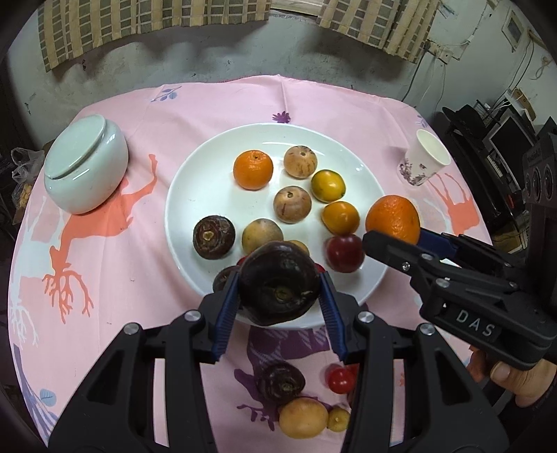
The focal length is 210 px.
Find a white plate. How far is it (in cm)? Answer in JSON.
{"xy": [195, 181], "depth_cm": 23.2}
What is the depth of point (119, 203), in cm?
21.6
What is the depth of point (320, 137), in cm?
28.3
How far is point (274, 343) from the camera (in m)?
0.183
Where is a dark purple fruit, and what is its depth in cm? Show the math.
Pixel: (279, 284)
Edges: (267, 242), (287, 321)
Apparent size = sqrt((287 - 267)^2 + (321 - 242)^2) = 81 px
Physical size: about 4.3 cm
Distance = focal length * physical size / apparent size = 210 * 4.3 / 81 = 11.1 cm
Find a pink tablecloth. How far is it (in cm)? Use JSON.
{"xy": [104, 279], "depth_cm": 17.2}
